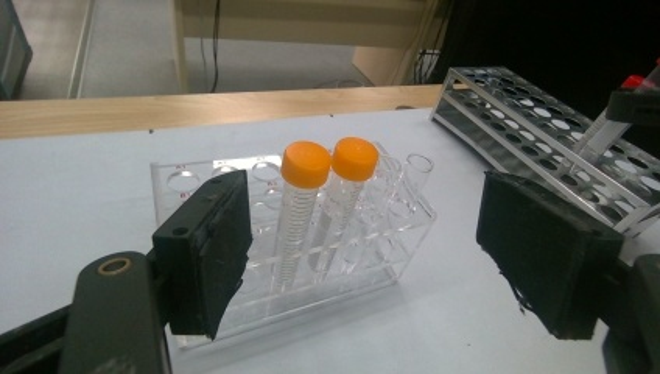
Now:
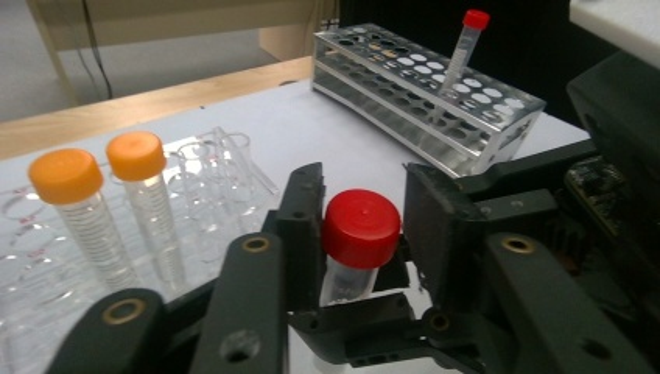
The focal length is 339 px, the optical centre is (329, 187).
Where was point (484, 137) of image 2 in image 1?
[625, 207]
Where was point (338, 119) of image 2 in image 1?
[455, 153]
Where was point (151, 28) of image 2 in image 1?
[265, 30]
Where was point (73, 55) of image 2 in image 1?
[196, 42]
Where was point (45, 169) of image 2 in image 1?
[297, 156]
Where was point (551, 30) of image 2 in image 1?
out of view
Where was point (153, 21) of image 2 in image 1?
[269, 24]
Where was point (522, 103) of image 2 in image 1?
out of view
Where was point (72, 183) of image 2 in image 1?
[316, 172]
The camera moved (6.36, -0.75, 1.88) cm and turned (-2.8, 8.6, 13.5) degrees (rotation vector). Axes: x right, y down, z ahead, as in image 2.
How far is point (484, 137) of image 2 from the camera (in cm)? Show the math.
Match in image 1: (625, 207)
Lens distortion: small
Corrected for the turn = (625, 207) rotated by (2.8, -8.6, -13.5) degrees = (541, 132)
Parallax in x = 541 - 484 = 57 px
Pixels from centre = 541 - 329 = 212 px
Depth = (focal length * move right - pixels from centre * move ahead) / parallax = (339 * 6.36 - 212 * 1.88) / 57 = (2156.04 - 398.56) / 57 = 1757.48 / 57 = 30.8 cm
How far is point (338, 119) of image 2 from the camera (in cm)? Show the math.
Match in image 1: (455, 153)
Lens distortion: small
Corrected for the turn = (455, 153) rotated by (2.8, -8.6, -13.5) degrees = (388, 116)
Parallax in x = 388 - 338 = 50 px
Pixels from centre = 388 - 329 = 59 px
Depth = (focal length * move right - pixels from centre * move ahead) / parallax = (339 * 6.36 - 59 * 1.88) / 50 = (2156.04 - 110.92) / 50 = 2045.12 / 50 = 40.9 cm
